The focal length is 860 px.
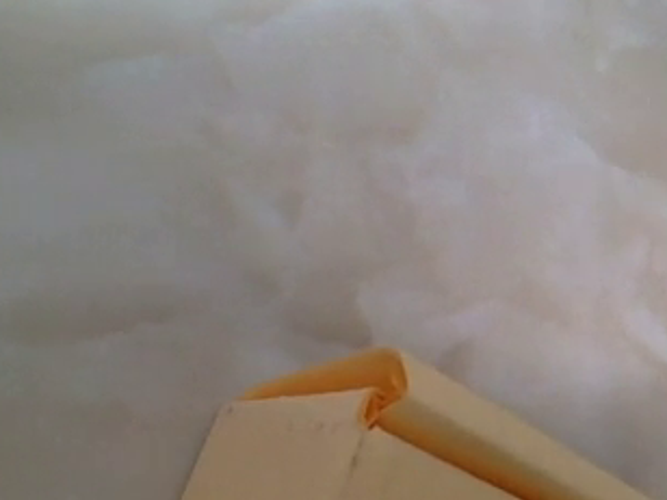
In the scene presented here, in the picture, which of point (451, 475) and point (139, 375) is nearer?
point (451, 475)

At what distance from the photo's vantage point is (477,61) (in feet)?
0.49

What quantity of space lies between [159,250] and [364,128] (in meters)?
0.04

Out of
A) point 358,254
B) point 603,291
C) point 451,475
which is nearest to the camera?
point 451,475

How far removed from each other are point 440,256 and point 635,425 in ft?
0.17

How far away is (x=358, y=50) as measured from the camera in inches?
5.37

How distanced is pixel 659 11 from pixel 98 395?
0.14 metres

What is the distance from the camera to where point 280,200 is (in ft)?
0.41

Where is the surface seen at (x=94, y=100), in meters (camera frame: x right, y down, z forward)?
(-0.030, -0.019, 0.115)

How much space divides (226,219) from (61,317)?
2.6 centimetres

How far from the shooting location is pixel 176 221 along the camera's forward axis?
0.12 m

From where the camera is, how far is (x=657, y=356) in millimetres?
156

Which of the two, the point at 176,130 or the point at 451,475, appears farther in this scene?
the point at 176,130

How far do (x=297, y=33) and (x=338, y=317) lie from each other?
4.3cm

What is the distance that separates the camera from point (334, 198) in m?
0.13

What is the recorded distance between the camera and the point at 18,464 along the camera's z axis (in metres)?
0.10

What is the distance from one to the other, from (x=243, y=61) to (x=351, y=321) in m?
0.04

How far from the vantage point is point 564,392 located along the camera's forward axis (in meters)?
0.14

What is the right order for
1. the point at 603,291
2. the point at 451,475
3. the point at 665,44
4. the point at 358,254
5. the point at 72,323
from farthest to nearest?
the point at 665,44
the point at 603,291
the point at 358,254
the point at 72,323
the point at 451,475

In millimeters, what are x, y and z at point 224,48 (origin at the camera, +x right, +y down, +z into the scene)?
(-15, -28, 125)

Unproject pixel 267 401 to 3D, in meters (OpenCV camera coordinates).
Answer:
(-0.008, 0.018, 0.100)

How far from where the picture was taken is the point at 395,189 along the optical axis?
0.442 feet

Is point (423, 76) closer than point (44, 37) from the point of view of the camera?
No
